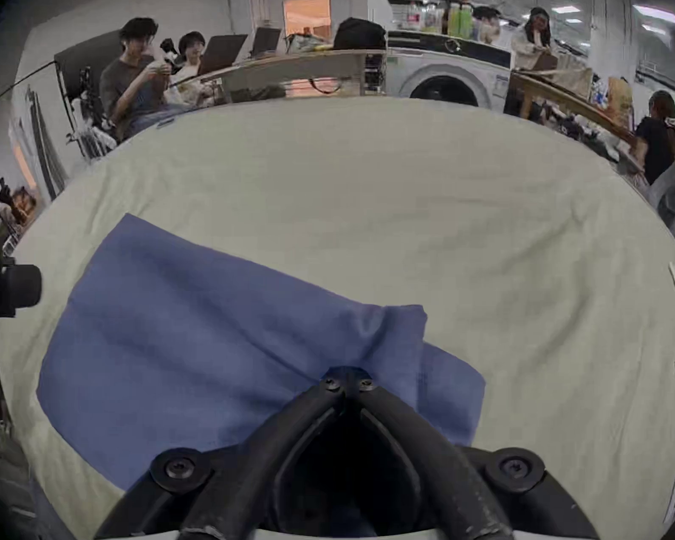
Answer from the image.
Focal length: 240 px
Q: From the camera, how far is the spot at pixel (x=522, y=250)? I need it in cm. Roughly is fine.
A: Around 17 cm.
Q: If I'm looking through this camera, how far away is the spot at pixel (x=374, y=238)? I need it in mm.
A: Close to 191 mm.
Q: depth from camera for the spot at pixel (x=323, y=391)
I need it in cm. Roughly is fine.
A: About 9 cm.
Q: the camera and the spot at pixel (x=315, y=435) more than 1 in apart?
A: Yes
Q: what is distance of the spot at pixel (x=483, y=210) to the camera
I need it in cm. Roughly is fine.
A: Its depth is about 21 cm.
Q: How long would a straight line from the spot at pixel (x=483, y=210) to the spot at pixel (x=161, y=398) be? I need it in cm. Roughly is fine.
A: Roughly 31 cm in a straight line.
